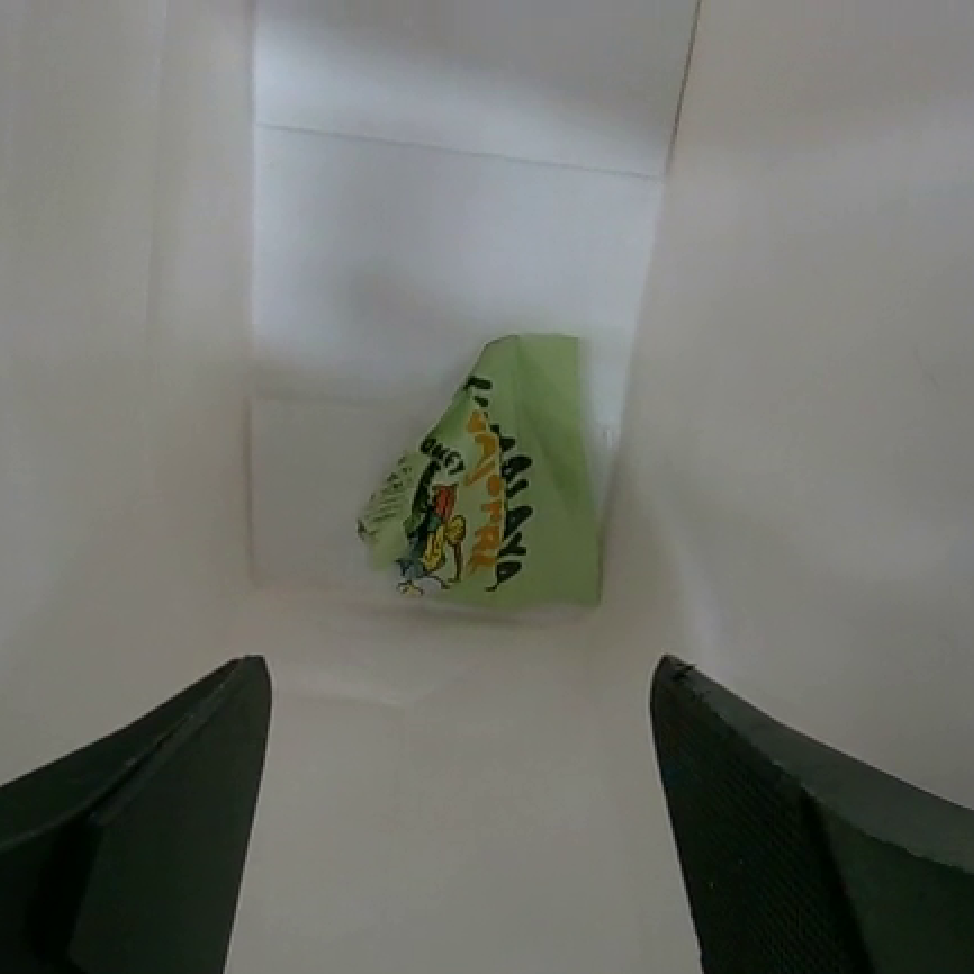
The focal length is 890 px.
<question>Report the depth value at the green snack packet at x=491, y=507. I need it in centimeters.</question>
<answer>26.8 centimetres</answer>
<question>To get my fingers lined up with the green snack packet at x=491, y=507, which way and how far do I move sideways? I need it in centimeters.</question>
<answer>Right by 1.0 centimetres</answer>
